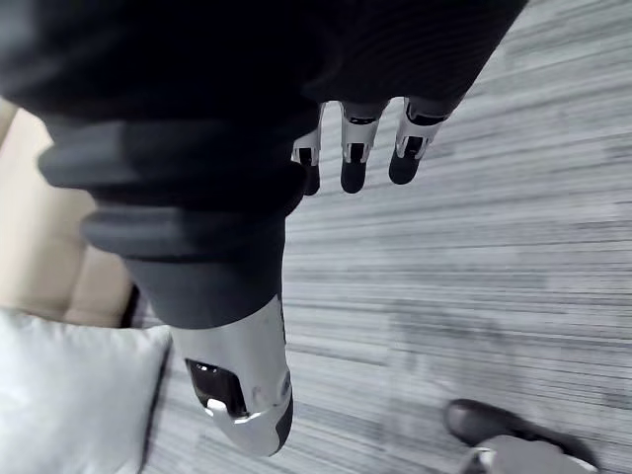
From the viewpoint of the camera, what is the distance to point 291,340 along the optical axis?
2.264ft

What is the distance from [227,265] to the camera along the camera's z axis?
5.6 centimetres

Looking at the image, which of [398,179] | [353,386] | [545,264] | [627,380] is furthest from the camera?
[353,386]

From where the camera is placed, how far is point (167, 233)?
0.05 meters

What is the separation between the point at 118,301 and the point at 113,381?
0.837ft

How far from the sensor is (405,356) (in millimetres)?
554

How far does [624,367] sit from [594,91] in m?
0.47

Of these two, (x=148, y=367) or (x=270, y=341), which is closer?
(x=270, y=341)

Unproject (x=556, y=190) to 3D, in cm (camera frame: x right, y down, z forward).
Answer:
(42.8, -10.1, 51.4)

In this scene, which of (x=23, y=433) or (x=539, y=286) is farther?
(x=23, y=433)

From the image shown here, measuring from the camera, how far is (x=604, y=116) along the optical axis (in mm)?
510

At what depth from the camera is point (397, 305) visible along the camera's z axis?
588mm

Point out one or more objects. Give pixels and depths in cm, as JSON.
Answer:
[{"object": "cushion", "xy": [69, 394], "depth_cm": 67.8}]

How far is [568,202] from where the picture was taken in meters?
0.50

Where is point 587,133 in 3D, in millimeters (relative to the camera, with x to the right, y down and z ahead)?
(487, -201, 516)

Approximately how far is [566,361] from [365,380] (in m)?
0.32

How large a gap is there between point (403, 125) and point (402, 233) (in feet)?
1.66

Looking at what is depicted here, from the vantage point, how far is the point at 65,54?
0.03 metres
